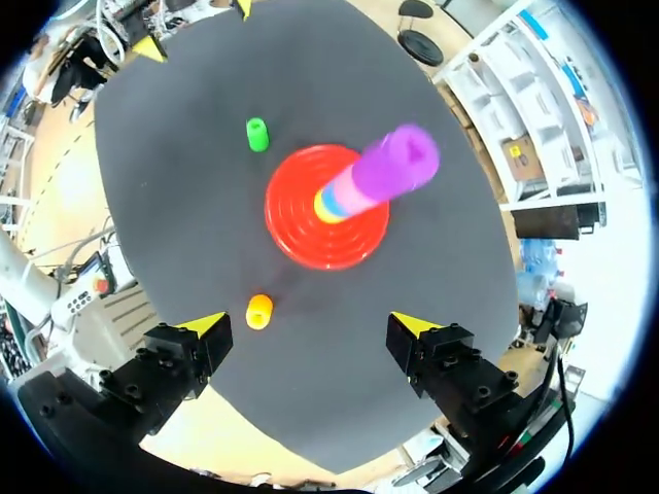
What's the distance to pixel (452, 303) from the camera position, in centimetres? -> 33.5cm
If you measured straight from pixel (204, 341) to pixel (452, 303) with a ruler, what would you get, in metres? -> 0.404m
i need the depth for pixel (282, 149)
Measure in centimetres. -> 29.0cm
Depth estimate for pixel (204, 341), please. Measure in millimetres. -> 72mm
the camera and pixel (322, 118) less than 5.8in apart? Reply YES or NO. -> NO
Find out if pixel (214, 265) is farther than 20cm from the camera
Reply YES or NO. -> YES
